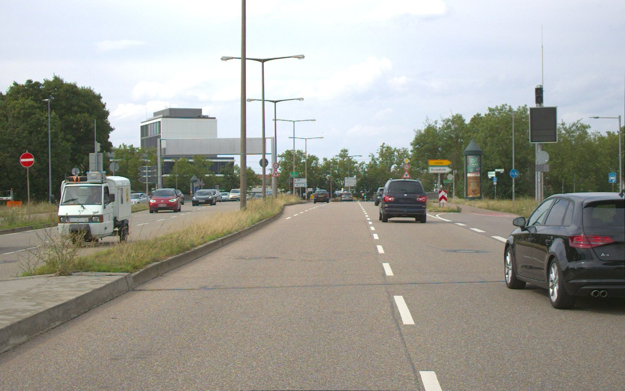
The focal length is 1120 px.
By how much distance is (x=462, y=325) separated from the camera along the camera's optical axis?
12.0 m

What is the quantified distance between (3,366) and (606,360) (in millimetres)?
5107

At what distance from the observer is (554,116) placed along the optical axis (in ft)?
172

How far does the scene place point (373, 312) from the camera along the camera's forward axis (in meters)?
13.0

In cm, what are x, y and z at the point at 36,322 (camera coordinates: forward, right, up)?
(1042, -256, -121)

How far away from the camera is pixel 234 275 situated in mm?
17877

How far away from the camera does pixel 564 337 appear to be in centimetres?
1120

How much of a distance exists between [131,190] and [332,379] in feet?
68.8

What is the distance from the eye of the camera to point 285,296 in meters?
14.7

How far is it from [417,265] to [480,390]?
41.1ft

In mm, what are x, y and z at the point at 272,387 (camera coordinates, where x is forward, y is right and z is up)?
(8287, -281, -1447)

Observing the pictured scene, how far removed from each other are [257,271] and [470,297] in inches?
193

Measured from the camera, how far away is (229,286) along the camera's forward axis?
1597 cm

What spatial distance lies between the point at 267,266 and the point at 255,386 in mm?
11649

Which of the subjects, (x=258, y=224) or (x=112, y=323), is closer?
(x=112, y=323)

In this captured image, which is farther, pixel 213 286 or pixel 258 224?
pixel 258 224

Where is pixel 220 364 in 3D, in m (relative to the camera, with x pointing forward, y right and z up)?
(9.26, -0.75, -1.43)

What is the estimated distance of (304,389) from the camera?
8.25 meters

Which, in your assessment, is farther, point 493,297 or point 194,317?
point 493,297

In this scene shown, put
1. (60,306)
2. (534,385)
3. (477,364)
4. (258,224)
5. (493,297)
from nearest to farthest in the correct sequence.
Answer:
(534,385) < (477,364) < (60,306) < (493,297) < (258,224)

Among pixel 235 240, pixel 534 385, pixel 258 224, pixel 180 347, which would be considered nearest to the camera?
pixel 534 385

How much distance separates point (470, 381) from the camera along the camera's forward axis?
8.55 m

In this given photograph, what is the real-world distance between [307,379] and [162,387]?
1183mm
